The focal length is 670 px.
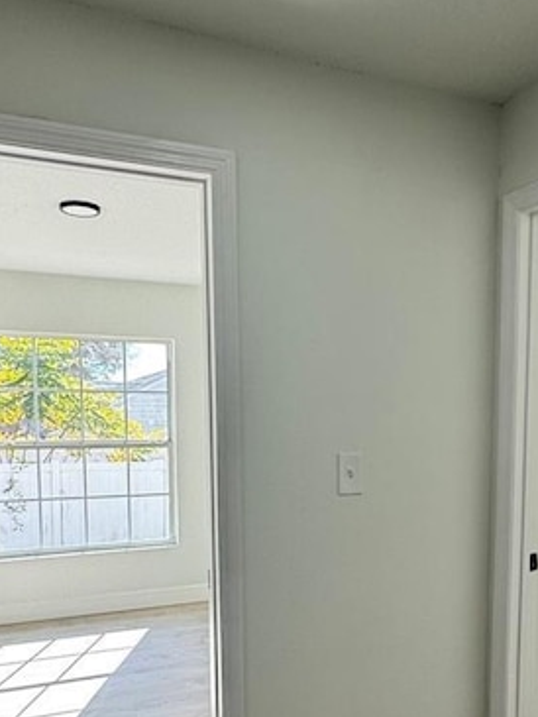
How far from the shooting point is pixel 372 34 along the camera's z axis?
203 centimetres

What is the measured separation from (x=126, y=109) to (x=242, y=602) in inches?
55.4

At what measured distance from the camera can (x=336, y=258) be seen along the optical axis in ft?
7.00

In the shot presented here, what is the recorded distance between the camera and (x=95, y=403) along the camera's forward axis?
5.36 metres

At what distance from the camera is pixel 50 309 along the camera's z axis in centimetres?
521

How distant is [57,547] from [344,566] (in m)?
3.67

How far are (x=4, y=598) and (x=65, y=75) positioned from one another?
408 cm

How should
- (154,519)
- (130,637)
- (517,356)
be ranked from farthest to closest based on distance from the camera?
(154,519), (130,637), (517,356)

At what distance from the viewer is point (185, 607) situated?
5.12m

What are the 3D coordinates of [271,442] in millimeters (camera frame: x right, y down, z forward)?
(13, 274, 1999)

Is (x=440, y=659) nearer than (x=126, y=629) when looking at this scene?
Yes

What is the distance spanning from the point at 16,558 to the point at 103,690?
1777 millimetres

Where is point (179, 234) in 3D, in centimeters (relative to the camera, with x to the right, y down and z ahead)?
(-51, -66, 415)

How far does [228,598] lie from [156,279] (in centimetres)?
385

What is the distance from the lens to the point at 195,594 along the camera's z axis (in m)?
5.31

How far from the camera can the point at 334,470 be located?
207 centimetres

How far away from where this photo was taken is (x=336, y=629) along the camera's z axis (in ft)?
6.63

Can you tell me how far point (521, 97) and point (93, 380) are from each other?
3.89m

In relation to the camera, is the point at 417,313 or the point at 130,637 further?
the point at 130,637

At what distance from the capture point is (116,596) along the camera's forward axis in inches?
200

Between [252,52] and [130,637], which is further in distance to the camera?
[130,637]

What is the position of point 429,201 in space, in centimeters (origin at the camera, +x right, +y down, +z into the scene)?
(53, -48, 228)

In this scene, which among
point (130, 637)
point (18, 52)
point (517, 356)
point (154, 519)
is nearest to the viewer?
point (18, 52)
